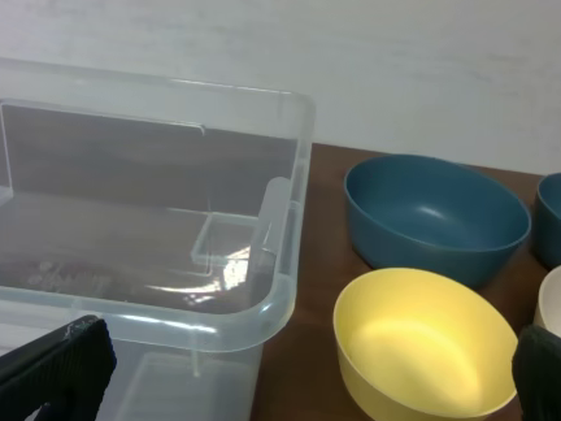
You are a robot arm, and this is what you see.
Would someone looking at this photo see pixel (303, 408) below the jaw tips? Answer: Yes
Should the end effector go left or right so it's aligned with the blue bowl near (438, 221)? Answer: Right
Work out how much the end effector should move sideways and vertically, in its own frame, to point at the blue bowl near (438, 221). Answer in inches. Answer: Right 5.6 inches, down 5.5 inches
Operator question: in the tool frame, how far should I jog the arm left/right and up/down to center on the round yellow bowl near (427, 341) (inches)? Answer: Right 3.6 inches, down 6.2 inches
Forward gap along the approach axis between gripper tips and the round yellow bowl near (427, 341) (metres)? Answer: 0.177 metres
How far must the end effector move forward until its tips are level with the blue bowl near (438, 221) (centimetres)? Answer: 34.3 centimetres
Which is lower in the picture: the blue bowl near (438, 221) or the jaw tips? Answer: The jaw tips
